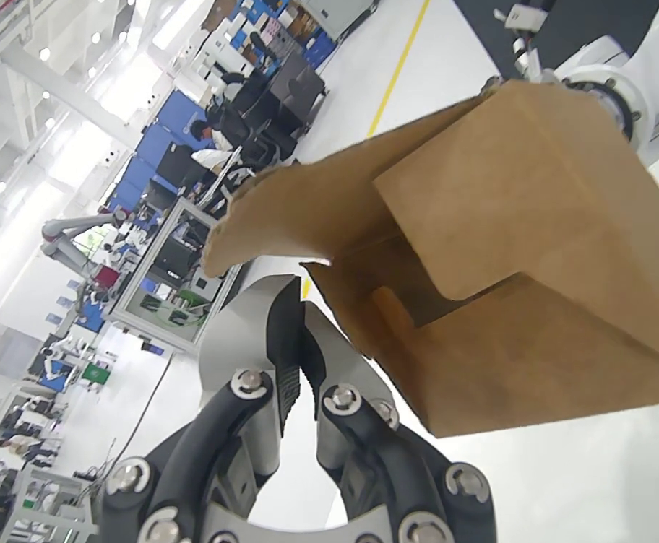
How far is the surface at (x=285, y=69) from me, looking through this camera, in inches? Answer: 173.4 in
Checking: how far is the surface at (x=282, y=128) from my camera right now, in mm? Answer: 4362 mm
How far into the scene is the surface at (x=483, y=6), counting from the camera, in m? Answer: 0.919 m
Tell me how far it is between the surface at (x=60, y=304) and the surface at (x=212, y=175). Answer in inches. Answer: 247.4 in
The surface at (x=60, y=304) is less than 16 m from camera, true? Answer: Yes
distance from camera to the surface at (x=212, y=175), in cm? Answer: 316.5 cm
